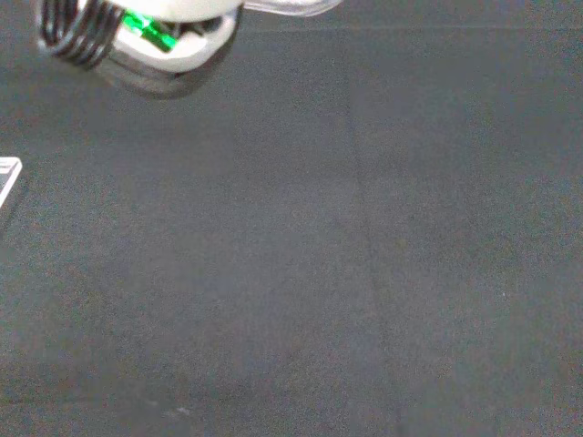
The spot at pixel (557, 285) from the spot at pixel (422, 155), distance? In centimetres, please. 12.5
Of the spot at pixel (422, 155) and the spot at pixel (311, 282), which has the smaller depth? spot at pixel (311, 282)
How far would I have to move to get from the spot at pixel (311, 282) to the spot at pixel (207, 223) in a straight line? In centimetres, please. 7.8
